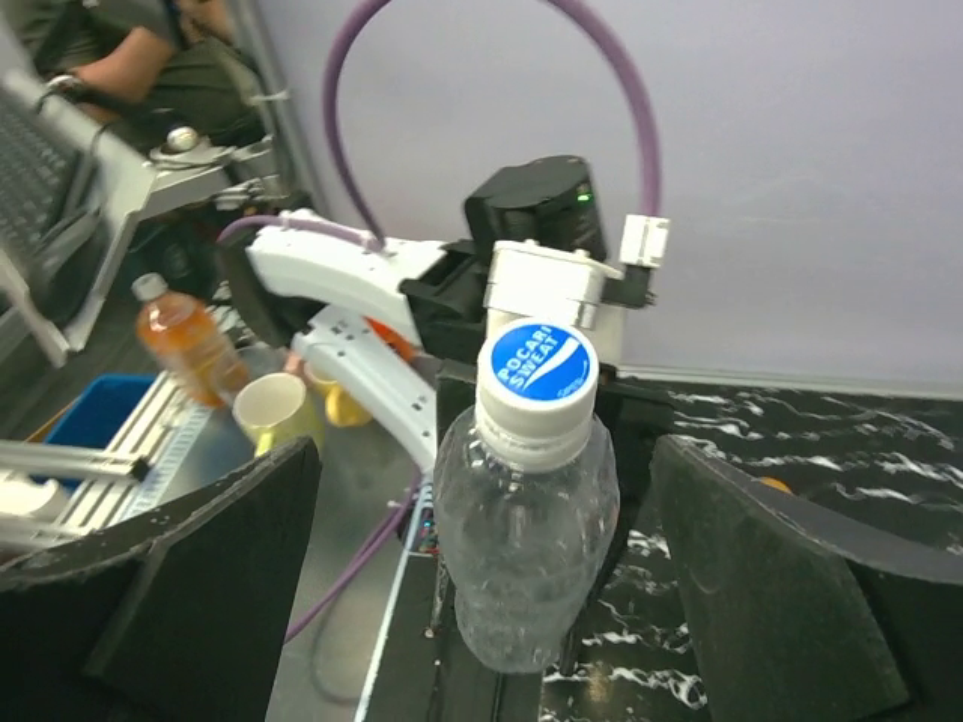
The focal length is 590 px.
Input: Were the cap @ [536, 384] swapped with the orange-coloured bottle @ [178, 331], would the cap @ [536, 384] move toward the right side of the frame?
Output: no
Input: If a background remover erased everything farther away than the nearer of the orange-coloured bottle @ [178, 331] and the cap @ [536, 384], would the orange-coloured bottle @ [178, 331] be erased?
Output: yes
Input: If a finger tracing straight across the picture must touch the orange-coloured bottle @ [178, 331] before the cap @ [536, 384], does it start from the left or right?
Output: left
